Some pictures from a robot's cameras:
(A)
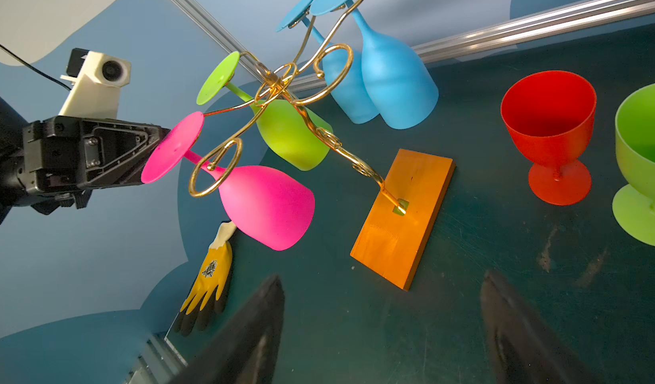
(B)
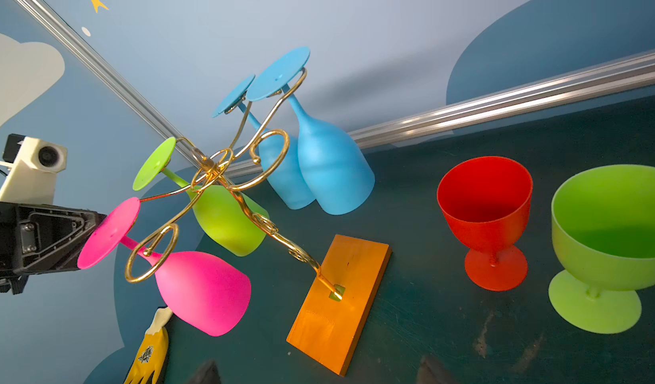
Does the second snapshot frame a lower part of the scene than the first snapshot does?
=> No
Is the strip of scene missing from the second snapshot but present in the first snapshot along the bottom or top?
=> Bottom
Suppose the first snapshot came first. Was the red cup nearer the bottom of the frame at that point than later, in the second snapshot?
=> No
